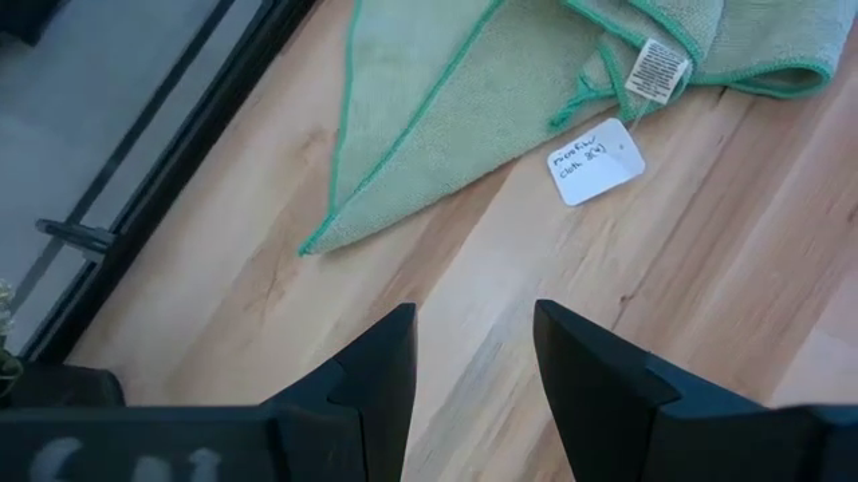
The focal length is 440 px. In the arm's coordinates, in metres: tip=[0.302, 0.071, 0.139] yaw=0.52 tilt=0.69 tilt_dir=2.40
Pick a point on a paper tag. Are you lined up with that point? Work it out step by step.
Paper tag: at (597, 161)
Going straight down, the gripper lands at: (517, 355)
Error right in the picture: about 0.055 m
Error up in the picture: about 0.112 m
Picture right, in the arm's axes = (cos(yaw), sin(yaw)) = (cos(0.52), sin(0.52)) = (0.868, 0.497)
Picture up, in the arm's axes = (-sin(yaw), cos(yaw)) = (-0.497, 0.868)
Move = error right * picture right + error up * picture up = 0.055 * (0.868, 0.497) + 0.112 * (-0.497, 0.868) = (-0.008, 0.125) m
New position = tip + move = (0.302, 0.071) + (-0.008, 0.125) = (0.294, 0.196) m
Distance to move = sqrt((-0.008)^2 + 0.125^2) = 0.125 m
Lined up (within 0.02 m)? 0.125 >= 0.02, so no
